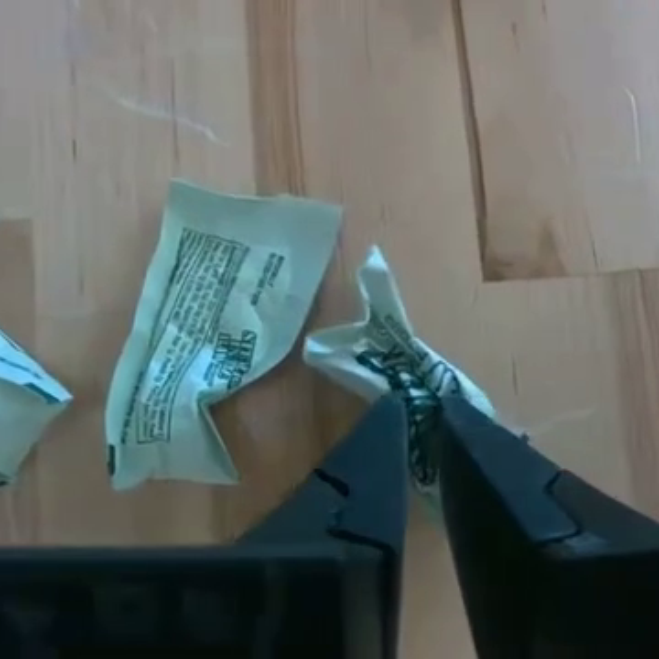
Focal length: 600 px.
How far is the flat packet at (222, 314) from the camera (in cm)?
11.2
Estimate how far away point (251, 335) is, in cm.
11.0
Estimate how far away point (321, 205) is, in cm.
11.8
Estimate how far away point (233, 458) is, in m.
0.11
